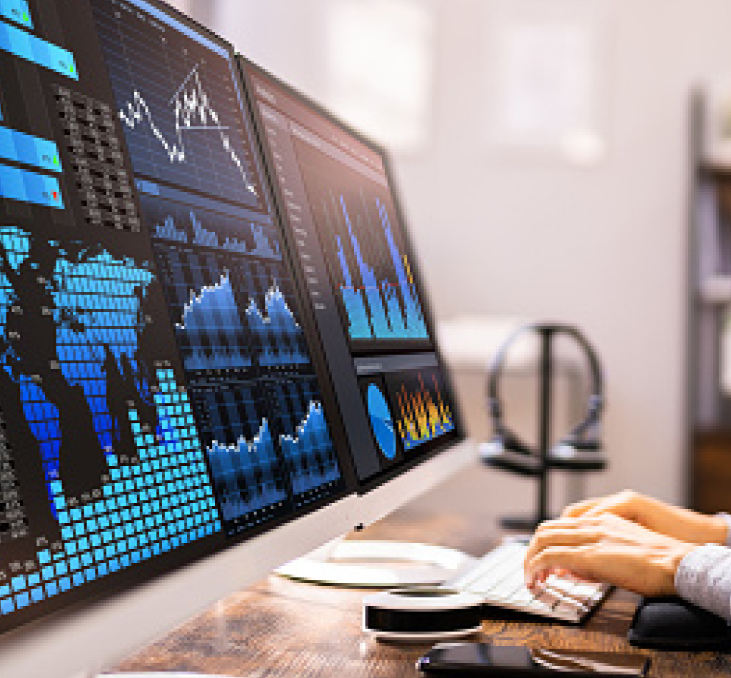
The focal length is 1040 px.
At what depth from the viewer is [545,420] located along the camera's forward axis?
1.84m

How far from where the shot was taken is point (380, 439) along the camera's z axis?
103 centimetres

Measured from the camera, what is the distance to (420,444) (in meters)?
1.18

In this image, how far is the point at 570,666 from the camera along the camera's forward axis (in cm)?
70

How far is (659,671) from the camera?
0.74 meters

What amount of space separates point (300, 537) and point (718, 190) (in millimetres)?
3154

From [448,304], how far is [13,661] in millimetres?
3439

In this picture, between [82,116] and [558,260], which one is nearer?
[82,116]

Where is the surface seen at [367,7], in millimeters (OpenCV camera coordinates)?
(6, -1202, 3758)

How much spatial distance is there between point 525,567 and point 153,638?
17.1 inches

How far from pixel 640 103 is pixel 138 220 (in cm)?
349

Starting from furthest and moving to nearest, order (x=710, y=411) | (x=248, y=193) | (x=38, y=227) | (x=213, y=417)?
1. (x=710, y=411)
2. (x=248, y=193)
3. (x=213, y=417)
4. (x=38, y=227)

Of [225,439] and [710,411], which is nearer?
[225,439]

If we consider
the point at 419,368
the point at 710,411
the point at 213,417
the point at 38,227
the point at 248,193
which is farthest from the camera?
the point at 710,411

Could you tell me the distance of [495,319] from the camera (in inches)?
151

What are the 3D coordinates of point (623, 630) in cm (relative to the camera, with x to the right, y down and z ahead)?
(22, 24, 87)

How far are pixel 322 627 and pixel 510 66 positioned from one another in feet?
11.0

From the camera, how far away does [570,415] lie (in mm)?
3262

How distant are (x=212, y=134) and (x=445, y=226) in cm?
310

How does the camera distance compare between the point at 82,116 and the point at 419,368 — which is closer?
the point at 82,116

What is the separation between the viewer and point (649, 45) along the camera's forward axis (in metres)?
3.82

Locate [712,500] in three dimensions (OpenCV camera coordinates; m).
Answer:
(1.20, 0.56, 3.58)

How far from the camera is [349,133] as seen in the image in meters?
1.23
